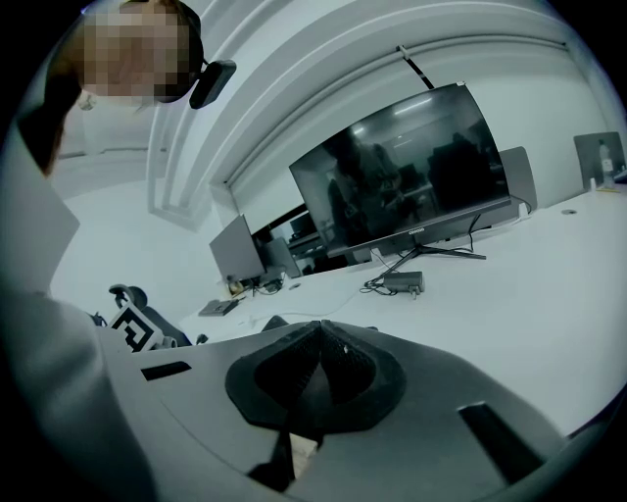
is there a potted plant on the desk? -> no, none in sight
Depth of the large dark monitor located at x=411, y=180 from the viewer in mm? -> approx. 329 millimetres
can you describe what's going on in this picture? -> it's a fisheye view of a bright office-like room, with a gripper in the foreground over a white surface. electronics sit along the desk, and part of a person with a blurred-out face shows at the top left. the walls and ceiling are pale with curved mouldings.
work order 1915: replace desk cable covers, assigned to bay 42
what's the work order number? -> the work order number is 1915.
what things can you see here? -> monitors, a white desk, a power adapter, cables, a bottle, a chair, a black-and-white marker, a gripper
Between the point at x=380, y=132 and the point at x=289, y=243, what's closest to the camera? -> the point at x=380, y=132
